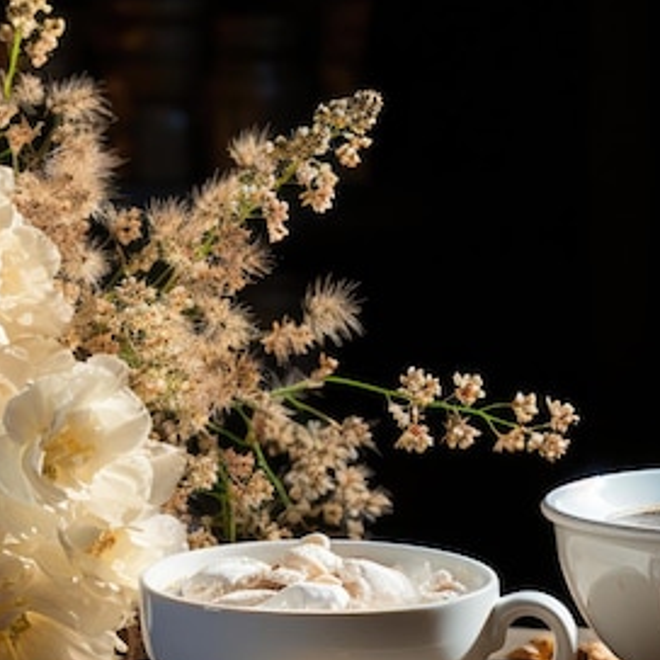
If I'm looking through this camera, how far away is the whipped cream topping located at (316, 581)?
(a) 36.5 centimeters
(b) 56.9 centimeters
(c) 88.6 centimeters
(c) 88.6 centimeters
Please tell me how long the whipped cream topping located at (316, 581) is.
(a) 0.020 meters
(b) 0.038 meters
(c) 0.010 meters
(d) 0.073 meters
(d) 0.073 meters
